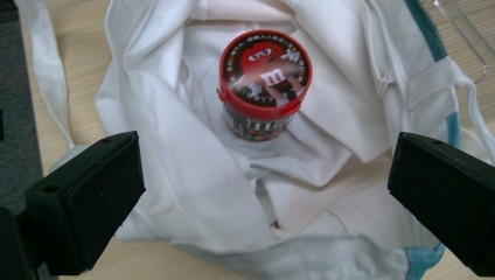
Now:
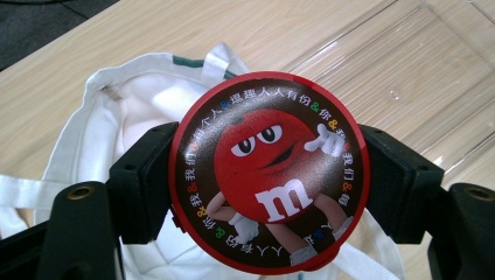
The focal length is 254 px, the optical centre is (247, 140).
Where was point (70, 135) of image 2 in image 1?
out of view
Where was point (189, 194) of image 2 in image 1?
moved
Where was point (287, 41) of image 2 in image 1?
out of view
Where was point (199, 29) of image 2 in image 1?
out of view
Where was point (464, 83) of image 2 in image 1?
out of view
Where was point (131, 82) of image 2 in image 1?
out of view
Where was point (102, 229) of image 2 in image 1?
on the gripper
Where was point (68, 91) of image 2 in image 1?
out of view
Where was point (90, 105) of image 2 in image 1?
out of view
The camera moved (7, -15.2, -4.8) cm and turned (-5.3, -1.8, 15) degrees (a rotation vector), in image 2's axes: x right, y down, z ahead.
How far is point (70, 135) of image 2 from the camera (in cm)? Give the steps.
In image 1: out of view, so can't triangulate
Depth: about 23.6 cm
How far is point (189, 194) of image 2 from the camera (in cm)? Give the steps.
In image 1: it moved, so can't triangulate
Depth: about 8.5 cm
